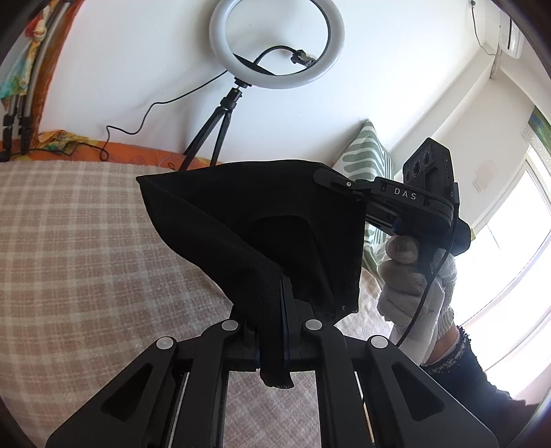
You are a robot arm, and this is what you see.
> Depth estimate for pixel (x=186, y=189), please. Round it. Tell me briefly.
The range from the camera to pixel (x=186, y=189) is 0.13 meters.
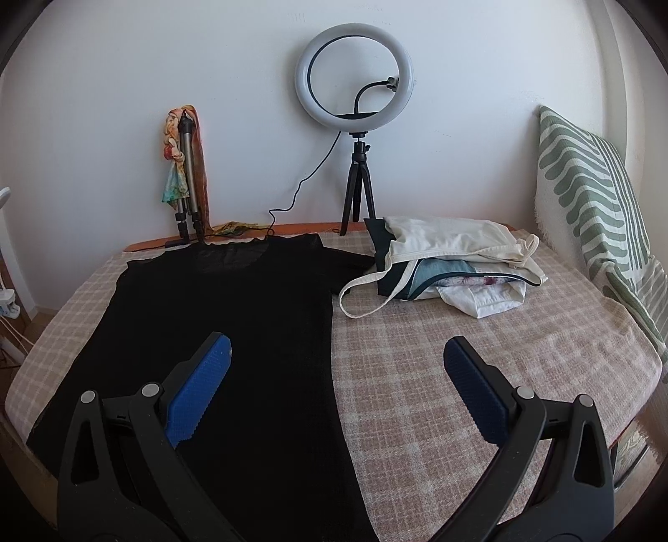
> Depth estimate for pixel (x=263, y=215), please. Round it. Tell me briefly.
The range from the camera to pixel (x=263, y=215) is 0.63 meters.
